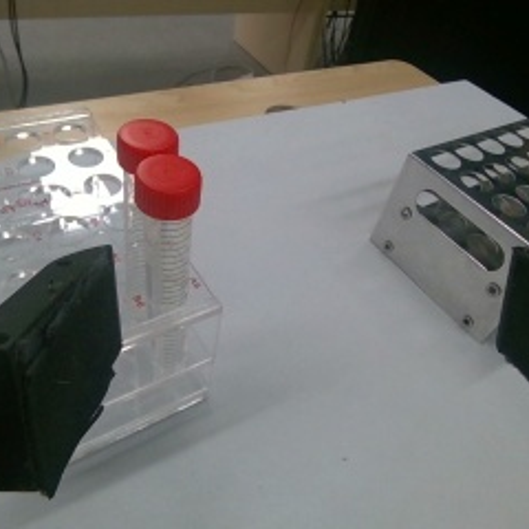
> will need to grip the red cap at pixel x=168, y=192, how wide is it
19 millimeters
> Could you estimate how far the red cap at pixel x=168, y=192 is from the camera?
142 millimeters
